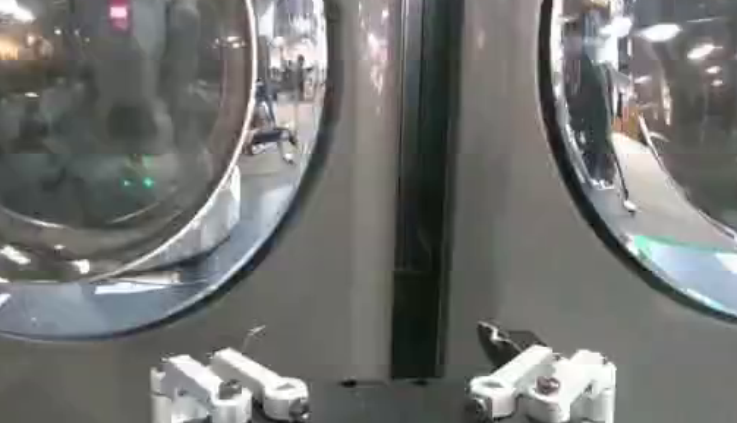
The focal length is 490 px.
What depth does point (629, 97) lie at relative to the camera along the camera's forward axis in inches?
19.22

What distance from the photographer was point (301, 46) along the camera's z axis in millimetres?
477

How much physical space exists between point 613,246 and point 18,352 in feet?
2.213

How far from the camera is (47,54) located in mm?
484

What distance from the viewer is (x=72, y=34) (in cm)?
47.9

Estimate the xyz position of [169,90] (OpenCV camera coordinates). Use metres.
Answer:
(-0.206, -0.125, 0.495)

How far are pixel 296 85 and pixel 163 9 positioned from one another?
0.153m

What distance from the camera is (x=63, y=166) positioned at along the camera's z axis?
1.664ft

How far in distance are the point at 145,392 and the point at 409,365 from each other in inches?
12.40

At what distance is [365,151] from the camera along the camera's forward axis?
1.724ft

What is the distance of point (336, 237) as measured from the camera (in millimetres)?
537

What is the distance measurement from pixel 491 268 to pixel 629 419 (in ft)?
0.826

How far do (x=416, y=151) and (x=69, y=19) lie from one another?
0.382 metres

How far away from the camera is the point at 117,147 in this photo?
50.5cm

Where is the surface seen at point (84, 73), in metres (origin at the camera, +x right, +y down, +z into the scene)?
(-0.292, -0.141, 0.488)

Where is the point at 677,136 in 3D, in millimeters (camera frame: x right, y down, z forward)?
(312, -75, 498)

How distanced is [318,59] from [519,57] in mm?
195

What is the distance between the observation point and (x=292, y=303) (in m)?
0.546
